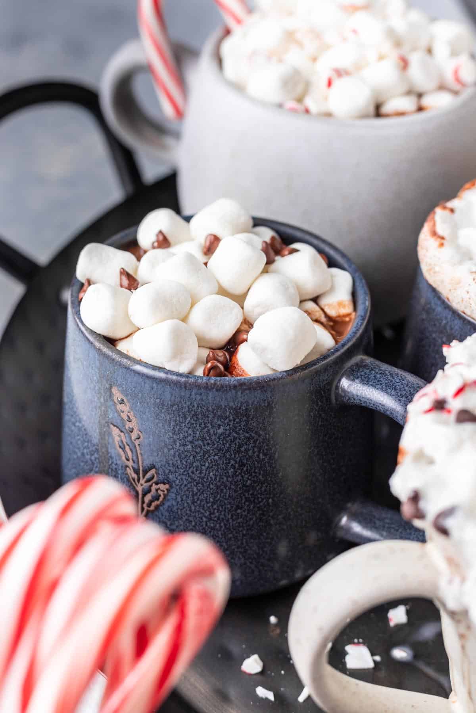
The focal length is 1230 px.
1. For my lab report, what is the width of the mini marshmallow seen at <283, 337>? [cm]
1.6 cm
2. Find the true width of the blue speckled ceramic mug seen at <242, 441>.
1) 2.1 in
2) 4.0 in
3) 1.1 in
2) 4.0 in
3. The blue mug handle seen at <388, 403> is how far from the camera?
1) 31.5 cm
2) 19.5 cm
1) 31.5 cm
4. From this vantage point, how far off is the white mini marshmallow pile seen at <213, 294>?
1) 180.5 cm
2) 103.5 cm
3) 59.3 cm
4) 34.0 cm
4) 34.0 cm
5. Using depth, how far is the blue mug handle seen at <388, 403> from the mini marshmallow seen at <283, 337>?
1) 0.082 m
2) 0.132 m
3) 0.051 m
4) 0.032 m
4) 0.032 m
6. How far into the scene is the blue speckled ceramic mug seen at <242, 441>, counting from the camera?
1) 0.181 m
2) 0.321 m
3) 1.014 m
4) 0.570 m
2) 0.321 m
